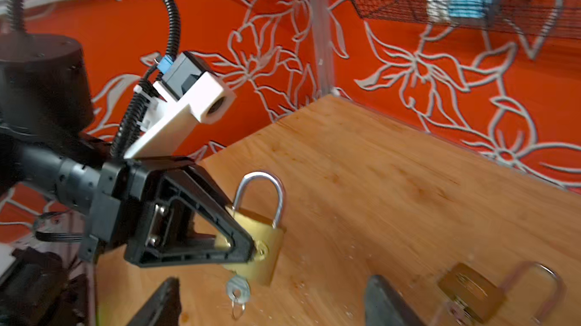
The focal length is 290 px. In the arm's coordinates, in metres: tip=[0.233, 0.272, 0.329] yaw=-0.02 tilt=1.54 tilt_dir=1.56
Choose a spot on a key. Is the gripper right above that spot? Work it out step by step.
Key: pixel (239, 289)
Where the gripper would land: below the picture
Gap right in the picture ≈ -0.042 m
Gap up in the picture ≈ 0.072 m
Picture right, in the arm's axes = (cos(yaw), sin(yaw)) = (cos(-0.02), sin(-0.02)) = (1.000, -0.020)
Picture up, in the arm's axes = (-sin(yaw), cos(yaw)) = (0.020, 1.000)
Move = gap right · picture right + gap up · picture up = -0.042 · (1.000, -0.020) + 0.072 · (0.020, 1.000) = (-0.041, 0.073) m
Goal = tip + move = (0.233, 0.272) + (-0.041, 0.073) = (0.192, 0.345) m
Distance to move = √((-0.041)² + 0.073²) = 0.084 m
Lined up (within 0.02 m)? 0.084 ≥ 0.02, so no
